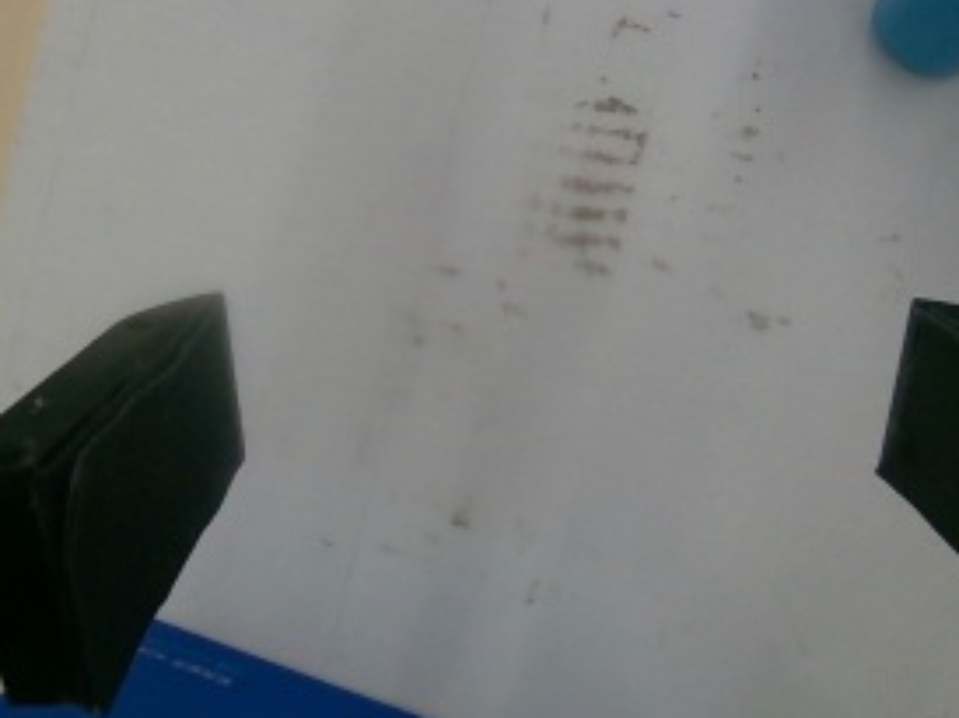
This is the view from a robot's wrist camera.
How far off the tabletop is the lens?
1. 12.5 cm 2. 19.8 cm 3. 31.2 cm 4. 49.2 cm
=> 3.
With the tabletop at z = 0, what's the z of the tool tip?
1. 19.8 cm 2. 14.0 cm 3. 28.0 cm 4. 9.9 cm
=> 1.
